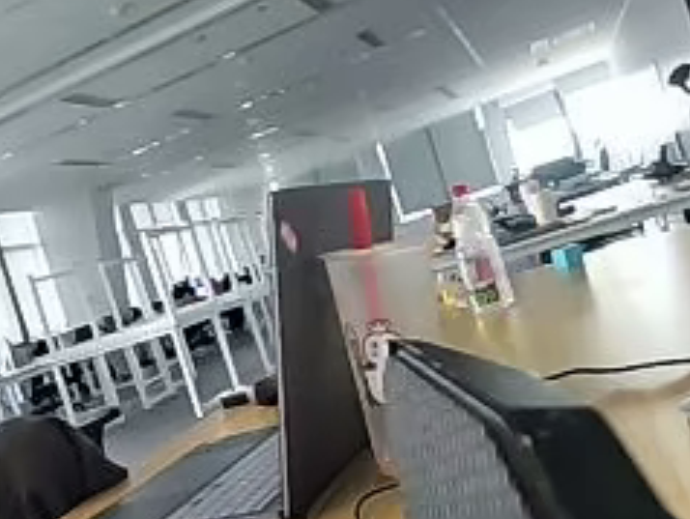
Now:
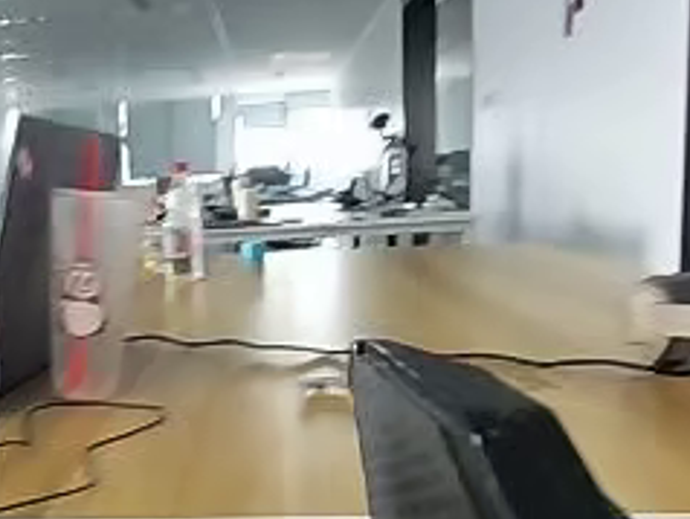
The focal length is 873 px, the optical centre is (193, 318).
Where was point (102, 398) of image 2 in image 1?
hidden
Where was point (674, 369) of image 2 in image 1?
out of view
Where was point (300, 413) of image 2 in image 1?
out of view
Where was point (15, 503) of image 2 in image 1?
out of view
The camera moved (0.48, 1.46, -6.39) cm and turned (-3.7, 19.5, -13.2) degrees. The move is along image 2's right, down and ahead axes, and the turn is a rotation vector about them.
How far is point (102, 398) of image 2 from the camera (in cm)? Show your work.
Match in image 1: hidden, so can't triangulate
Depth by eye ≈ 73.7 cm
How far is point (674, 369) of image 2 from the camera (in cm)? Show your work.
Match in image 1: out of view, so can't triangulate
Depth by eye ≈ 71.2 cm
